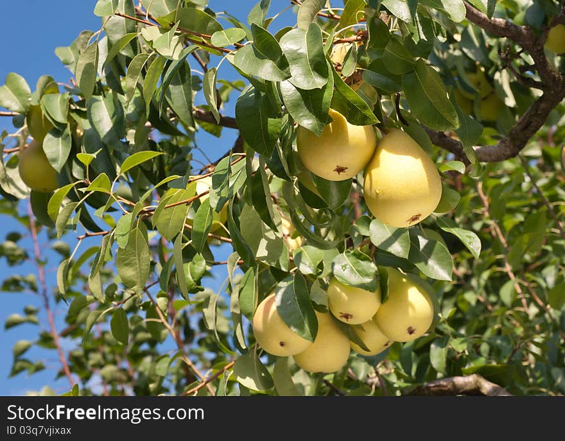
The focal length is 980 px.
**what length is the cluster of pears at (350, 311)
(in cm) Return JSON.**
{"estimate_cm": 17.7}

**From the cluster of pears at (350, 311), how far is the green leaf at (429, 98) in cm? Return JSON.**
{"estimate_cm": 23.2}

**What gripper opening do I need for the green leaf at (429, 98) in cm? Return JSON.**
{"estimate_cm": 3.3}

